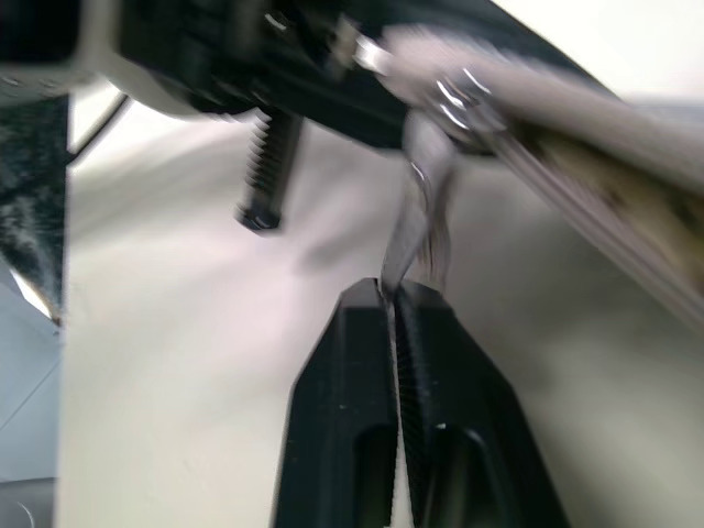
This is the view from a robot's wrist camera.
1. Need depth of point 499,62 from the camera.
6.7 cm.
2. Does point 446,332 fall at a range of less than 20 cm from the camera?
Yes.
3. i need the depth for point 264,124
12.6 cm.
